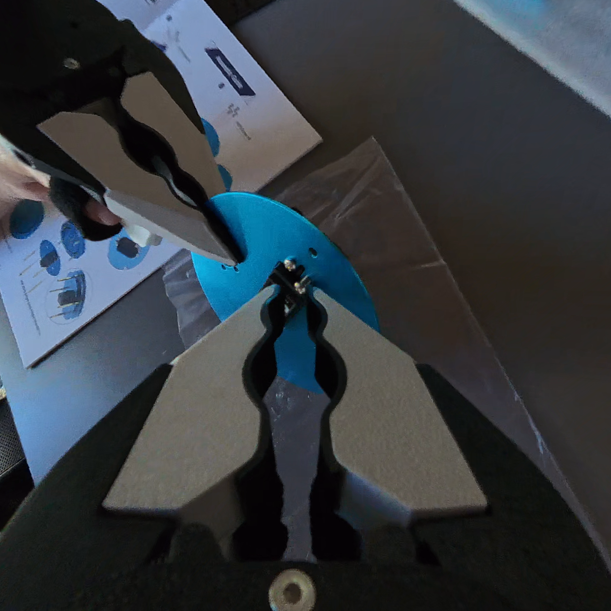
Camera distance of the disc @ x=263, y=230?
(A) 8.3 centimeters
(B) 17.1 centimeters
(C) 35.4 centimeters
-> (B) 17.1 centimeters
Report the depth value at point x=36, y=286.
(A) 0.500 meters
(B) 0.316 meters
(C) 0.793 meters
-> (B) 0.316 meters
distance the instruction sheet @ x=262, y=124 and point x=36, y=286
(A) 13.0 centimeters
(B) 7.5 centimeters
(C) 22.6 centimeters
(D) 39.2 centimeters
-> (C) 22.6 centimeters
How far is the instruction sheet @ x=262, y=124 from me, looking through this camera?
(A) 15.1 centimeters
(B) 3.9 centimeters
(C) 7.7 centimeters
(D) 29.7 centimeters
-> (D) 29.7 centimeters
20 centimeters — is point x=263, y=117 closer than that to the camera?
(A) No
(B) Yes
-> (A) No
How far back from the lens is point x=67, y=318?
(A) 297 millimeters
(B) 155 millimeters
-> (A) 297 millimeters
